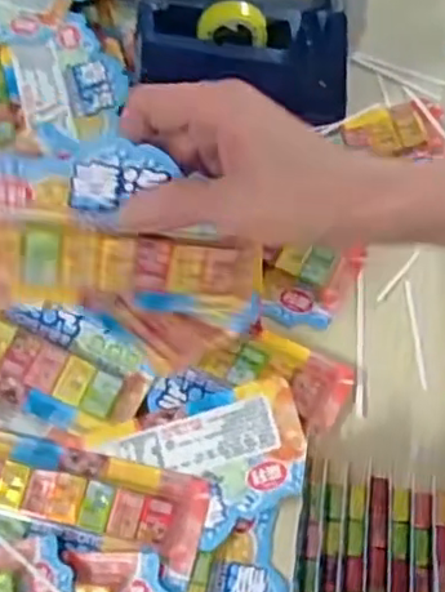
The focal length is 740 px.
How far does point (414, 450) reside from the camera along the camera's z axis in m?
0.401

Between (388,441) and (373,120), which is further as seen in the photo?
(373,120)

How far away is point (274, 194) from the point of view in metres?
0.315

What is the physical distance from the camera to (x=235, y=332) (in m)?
0.395

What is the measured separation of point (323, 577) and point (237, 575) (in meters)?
0.058

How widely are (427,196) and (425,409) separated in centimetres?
15.2

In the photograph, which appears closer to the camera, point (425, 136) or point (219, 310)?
point (219, 310)

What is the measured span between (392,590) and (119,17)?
1.436 feet

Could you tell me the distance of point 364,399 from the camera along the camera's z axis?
420mm

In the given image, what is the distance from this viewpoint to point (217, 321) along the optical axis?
0.386 m

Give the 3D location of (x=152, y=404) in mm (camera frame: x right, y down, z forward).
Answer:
(-40, 62, 424)

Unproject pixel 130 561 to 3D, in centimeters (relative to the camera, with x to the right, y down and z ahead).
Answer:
(-4.8, 13.9, 38.2)

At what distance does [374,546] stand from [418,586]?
2.6 centimetres

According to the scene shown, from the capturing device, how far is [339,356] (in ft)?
1.419

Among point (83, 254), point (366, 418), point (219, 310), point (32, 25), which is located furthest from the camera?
point (32, 25)

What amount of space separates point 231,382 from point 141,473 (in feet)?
0.233

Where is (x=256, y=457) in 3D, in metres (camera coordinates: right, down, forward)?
(0.018, 0.086, 0.392)

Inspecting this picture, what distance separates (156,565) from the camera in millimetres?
379

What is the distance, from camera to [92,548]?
390mm

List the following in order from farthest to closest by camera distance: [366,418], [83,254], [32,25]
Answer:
1. [32,25]
2. [366,418]
3. [83,254]

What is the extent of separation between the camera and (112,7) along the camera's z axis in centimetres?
56.1

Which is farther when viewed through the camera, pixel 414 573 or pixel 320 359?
pixel 320 359

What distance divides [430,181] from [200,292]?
0.389 ft
